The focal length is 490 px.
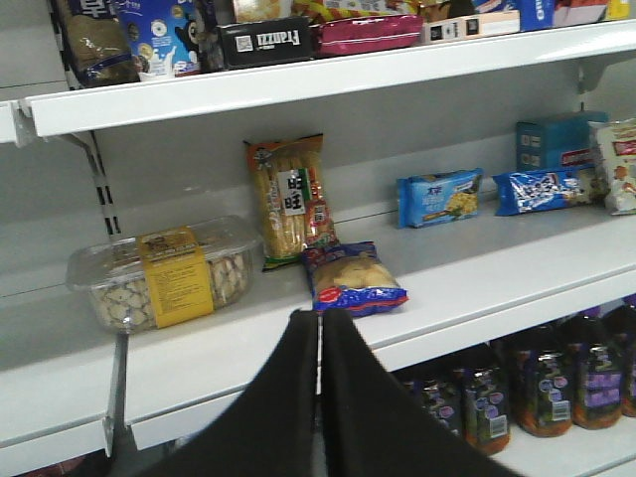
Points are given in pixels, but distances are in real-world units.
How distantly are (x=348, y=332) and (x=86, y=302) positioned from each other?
2.384 ft

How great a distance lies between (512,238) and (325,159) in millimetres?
330

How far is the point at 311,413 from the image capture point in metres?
0.075

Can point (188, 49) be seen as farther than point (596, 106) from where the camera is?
No

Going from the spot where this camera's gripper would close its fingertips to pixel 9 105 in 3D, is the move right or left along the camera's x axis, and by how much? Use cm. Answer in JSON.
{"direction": "left", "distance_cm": 23.7}

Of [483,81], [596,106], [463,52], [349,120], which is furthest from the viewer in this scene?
[596,106]

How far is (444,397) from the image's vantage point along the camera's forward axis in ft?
2.316

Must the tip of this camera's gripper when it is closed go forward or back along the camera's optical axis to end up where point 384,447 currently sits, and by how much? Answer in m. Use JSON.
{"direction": "back", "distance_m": 0.056}

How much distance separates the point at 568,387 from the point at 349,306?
0.403 m

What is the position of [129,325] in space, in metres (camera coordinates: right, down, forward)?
(-0.235, 0.130, 0.613)

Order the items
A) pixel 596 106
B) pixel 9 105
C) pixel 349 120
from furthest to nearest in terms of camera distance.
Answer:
pixel 596 106 > pixel 349 120 > pixel 9 105

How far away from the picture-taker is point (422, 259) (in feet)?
2.403

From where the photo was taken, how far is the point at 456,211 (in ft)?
2.843

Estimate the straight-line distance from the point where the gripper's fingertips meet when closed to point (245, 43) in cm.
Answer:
37.6

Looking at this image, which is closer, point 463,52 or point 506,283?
point 463,52

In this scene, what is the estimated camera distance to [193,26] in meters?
0.531

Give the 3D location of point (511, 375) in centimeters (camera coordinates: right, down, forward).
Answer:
(29.9, 24.0, 77.0)

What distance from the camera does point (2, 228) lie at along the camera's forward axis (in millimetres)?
724

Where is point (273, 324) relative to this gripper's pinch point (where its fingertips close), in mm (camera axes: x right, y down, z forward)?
(-55, 96, 479)

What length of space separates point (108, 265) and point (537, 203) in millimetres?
688

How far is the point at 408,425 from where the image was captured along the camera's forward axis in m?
0.070

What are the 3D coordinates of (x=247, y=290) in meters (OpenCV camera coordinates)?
(-0.099, 0.098, 0.688)

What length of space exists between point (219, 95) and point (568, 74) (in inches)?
32.71

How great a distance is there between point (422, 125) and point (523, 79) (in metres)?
0.226

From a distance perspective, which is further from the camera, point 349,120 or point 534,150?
point 534,150

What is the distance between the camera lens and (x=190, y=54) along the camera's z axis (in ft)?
1.740

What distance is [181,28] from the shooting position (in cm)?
51.6
